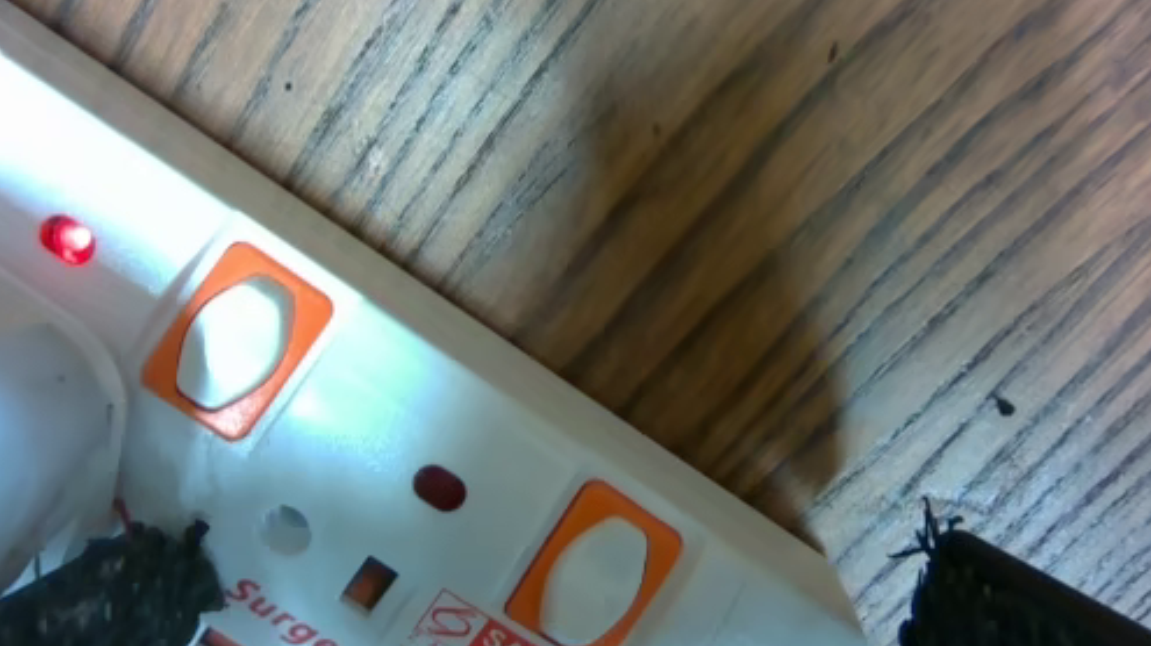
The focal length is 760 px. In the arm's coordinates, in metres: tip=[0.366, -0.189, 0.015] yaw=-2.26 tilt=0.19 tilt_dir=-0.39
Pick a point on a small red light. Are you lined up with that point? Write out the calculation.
Small red light: at (68, 240)
Going straight down, the gripper lands at: (560, 557)
Offset right in the image ≈ -0.061 m
Offset up in the image ≈ 0.040 m
Image right, in the arm's axes = (cos(yaw), sin(yaw)) = (cos(-2.26), sin(-2.26)) = (-0.636, -0.772)
Image up, in the arm's axes = (-sin(yaw), cos(yaw)) = (0.772, -0.636)
Move = offset right * image right + offset up * image up = -0.061 * (-0.636, -0.772) + 0.040 * (0.772, -0.636) = (0.070, 0.022) m
Goal = tip + move = (0.366, -0.189) + (0.070, 0.022) = (0.436, -0.167) m
Length of the move = sqrt(0.070^2 + 0.022^2) = 0.073 m
Lined up (within 0.02 m)? 0.073 >= 0.02, so no
